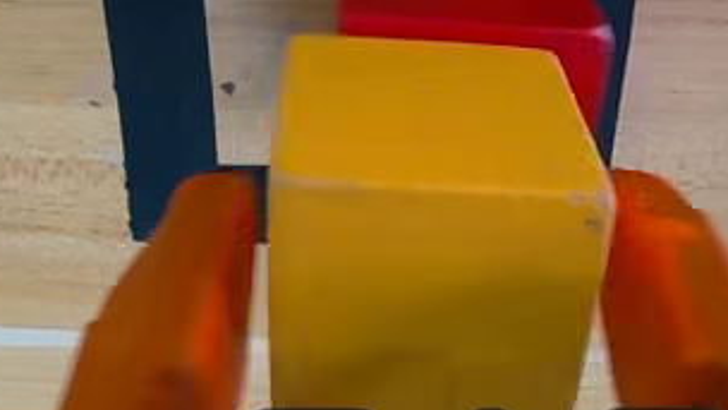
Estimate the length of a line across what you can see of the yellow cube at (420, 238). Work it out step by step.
Physical size ≈ 3.9 cm
Endpoints: (272, 230), (609, 249)
Size in the image = √((609 − 272)² + (249 − 230)²) = 338 px
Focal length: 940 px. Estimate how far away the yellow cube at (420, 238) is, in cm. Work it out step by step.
Depth = focal length × physical size ÷ size in the image = 940 × 3.9 ÷ 338 = 10.8 cm
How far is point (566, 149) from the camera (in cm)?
11.2
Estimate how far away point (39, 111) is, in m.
0.194
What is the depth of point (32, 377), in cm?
23.0
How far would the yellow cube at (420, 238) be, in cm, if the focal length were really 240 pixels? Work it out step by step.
Depth = focal length × physical size ÷ size in the image = 240 × 3.9 ÷ 338 = 2.8 cm
